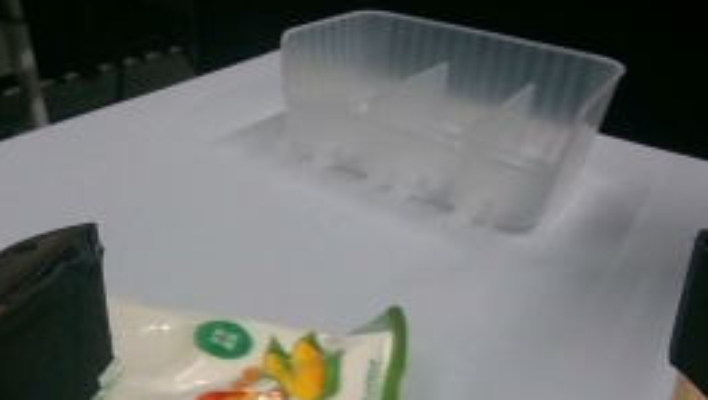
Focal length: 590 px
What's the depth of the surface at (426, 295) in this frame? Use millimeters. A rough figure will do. 344 mm.
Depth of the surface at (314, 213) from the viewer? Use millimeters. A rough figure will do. 413 mm.
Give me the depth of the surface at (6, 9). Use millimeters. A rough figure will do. 1623 mm.
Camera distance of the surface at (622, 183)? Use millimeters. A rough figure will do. 484 mm.
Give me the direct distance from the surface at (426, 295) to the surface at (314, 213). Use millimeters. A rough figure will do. 108 mm.
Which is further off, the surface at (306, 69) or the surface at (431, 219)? The surface at (306, 69).
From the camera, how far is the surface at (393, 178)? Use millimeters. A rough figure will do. 443 mm.
